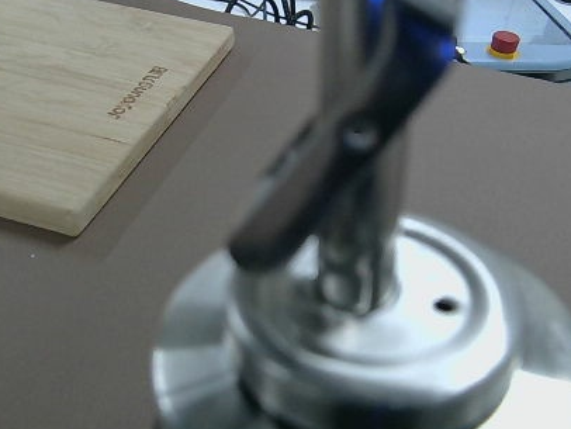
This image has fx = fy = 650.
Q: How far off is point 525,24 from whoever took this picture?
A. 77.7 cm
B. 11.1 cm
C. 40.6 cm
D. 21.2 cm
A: A
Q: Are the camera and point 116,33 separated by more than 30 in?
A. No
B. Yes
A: A
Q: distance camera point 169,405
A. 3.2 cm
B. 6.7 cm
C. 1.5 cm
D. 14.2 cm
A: D
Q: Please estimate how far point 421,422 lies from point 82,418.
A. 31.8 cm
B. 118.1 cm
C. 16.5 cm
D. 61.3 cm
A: C
